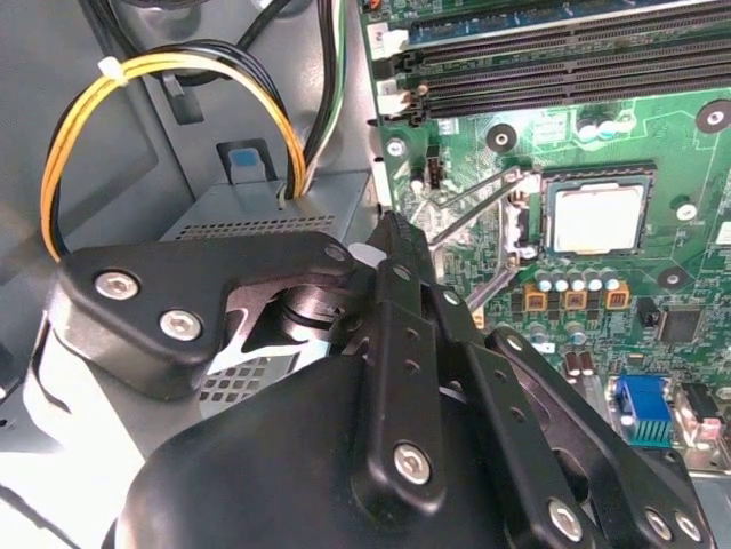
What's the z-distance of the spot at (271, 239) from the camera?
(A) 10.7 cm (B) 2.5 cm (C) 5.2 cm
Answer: (A)
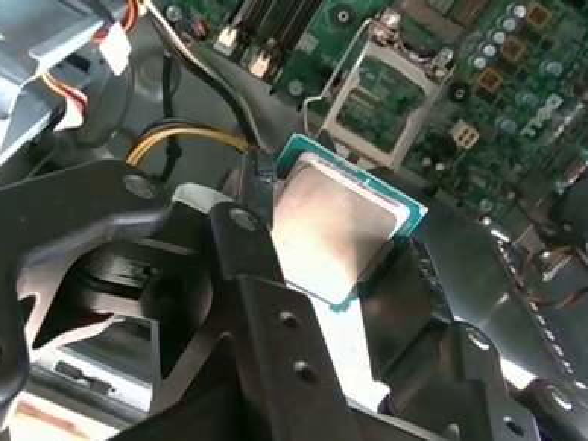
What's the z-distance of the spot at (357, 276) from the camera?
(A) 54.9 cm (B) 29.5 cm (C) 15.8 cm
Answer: (C)
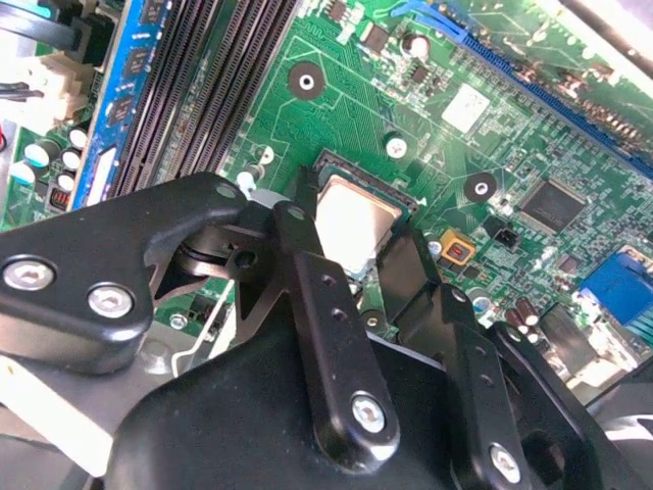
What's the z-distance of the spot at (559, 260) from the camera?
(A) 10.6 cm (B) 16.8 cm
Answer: (B)
